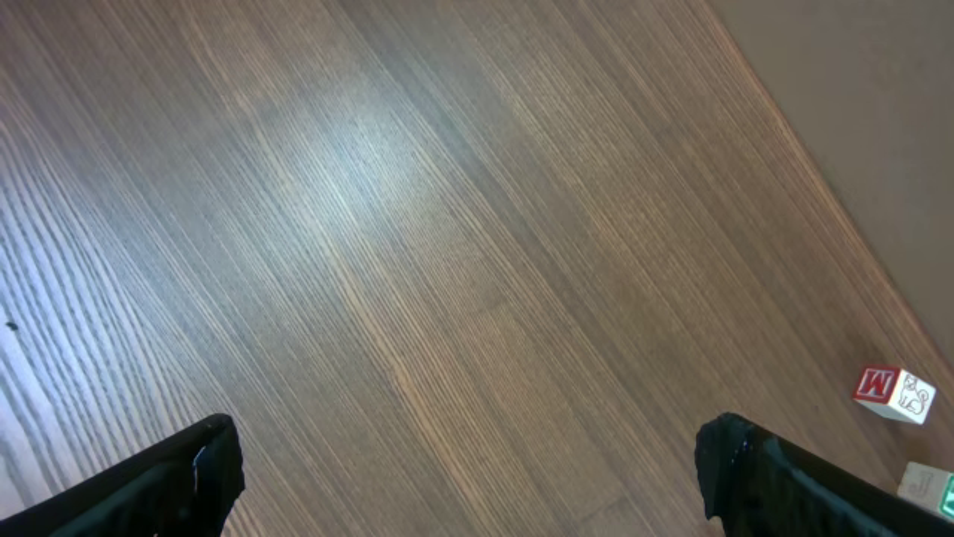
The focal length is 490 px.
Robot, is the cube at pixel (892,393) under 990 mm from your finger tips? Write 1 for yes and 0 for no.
1

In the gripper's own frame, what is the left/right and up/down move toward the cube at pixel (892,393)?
301 mm to the right, then 162 mm down

